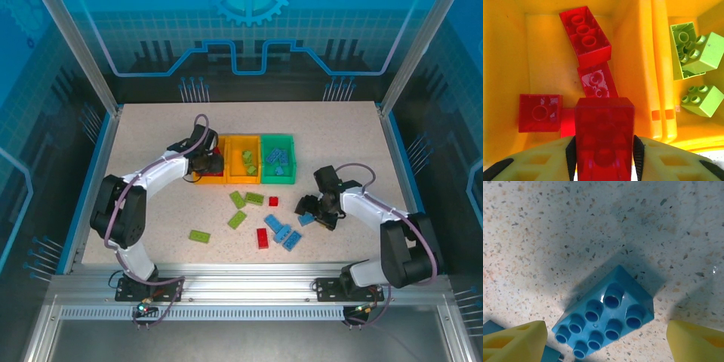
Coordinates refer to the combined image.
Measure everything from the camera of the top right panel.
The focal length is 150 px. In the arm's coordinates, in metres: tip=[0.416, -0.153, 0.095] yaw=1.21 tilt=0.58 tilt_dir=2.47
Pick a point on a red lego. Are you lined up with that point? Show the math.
Red lego: pixel (604, 140)
Where the gripper would land: (605, 144)
Offset right in the image ≈ -0.003 m
Offset up in the image ≈ 0.006 m
Image right, in the arm's axes = (cos(yaw), sin(yaw)) = (cos(1.21), sin(1.21)) = (0.353, 0.936)
Image up, in the arm's axes = (-sin(yaw), cos(yaw)) = (-0.936, 0.353)
Move = offset right · image right + offset up · image up = -0.003 · (0.353, 0.936) + 0.006 · (-0.936, 0.353) = (-0.007, -0.001) m
New position = tip + move = (0.416, -0.153) + (-0.007, -0.001) = (0.409, -0.154) m
Distance to move = √((-0.007)² + (-0.001)²) = 0.007 m
Lined up (within 0.02 m)? 0.007 < 0.02, so yes
